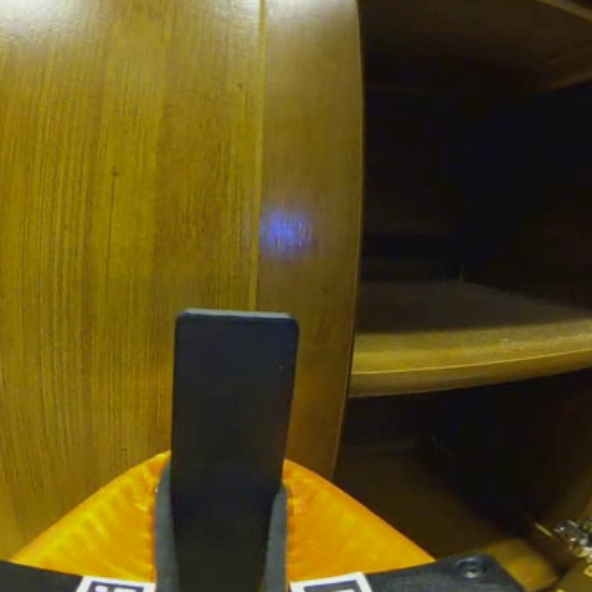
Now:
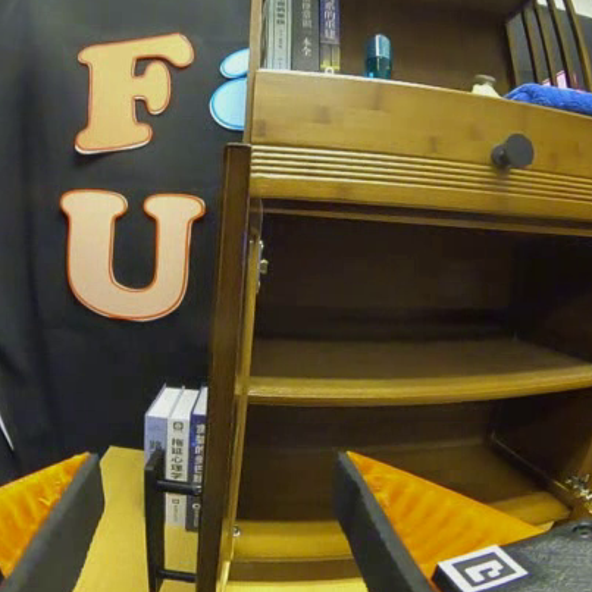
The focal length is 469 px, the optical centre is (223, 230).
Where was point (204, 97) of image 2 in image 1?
out of view
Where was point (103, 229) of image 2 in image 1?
out of view
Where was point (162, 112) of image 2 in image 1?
out of view
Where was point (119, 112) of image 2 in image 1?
out of view
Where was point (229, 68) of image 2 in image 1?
out of view
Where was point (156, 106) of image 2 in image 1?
out of view
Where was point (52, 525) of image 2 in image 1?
on the gripper
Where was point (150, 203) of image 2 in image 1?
out of view
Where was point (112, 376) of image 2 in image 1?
out of view
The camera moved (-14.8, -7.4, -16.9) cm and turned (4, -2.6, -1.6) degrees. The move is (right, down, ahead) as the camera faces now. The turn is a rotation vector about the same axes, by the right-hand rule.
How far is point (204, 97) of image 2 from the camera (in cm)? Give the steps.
Match in image 1: out of view, so can't triangulate
Estimated depth ≈ 48.7 cm
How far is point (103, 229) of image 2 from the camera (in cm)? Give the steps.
Match in image 1: out of view, so can't triangulate
Estimated depth ≈ 48.5 cm
